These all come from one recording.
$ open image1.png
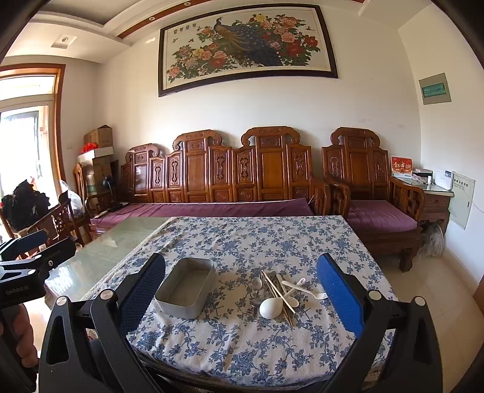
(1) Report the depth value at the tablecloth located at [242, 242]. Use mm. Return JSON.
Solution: {"answer_mm": 772}
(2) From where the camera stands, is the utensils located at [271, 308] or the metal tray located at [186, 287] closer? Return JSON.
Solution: {"answer": "utensils"}
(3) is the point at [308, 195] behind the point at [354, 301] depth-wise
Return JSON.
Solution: {"answer": true}
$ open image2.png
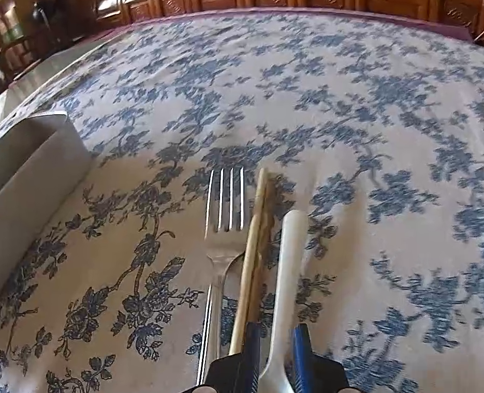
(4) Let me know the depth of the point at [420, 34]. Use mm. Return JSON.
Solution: {"answer_mm": 434}
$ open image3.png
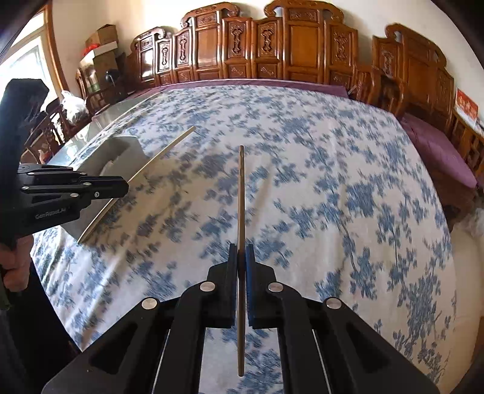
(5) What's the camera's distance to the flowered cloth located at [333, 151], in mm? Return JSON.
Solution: {"answer_mm": 290}
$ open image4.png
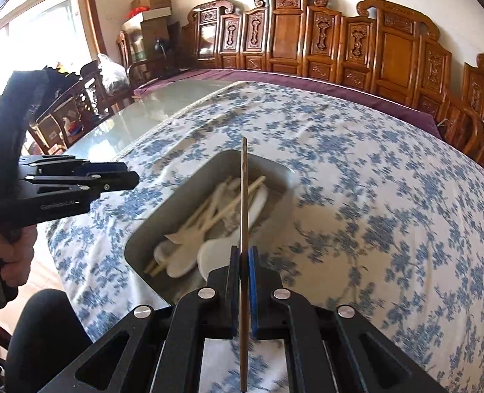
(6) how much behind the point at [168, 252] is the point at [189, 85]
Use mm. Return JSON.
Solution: {"answer_mm": 539}
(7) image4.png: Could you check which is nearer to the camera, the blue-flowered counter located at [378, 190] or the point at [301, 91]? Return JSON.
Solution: {"answer": "blue-flowered counter located at [378, 190]"}
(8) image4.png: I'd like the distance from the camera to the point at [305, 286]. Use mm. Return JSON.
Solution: {"answer_mm": 205}
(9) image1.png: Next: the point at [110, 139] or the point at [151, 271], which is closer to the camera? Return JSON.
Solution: {"answer": "point at [151, 271]"}
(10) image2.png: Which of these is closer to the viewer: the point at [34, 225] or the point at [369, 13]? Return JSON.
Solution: {"answer": "point at [34, 225]"}
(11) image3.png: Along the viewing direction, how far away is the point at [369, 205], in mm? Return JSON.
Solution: {"answer_mm": 212}
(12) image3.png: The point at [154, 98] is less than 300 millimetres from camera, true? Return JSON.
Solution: {"answer": false}
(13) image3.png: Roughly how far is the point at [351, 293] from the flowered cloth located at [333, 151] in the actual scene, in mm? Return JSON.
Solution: {"answer_mm": 235}
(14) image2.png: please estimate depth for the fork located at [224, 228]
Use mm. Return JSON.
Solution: {"answer_mm": 193}
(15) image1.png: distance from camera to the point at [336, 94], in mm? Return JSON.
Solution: {"answer_mm": 1339}
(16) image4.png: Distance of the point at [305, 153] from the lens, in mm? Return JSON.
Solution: {"answer_mm": 358}
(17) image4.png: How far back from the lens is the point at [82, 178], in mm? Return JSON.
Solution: {"answer_mm": 128}
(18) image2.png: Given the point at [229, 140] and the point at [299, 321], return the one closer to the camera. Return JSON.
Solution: {"answer": "point at [299, 321]"}
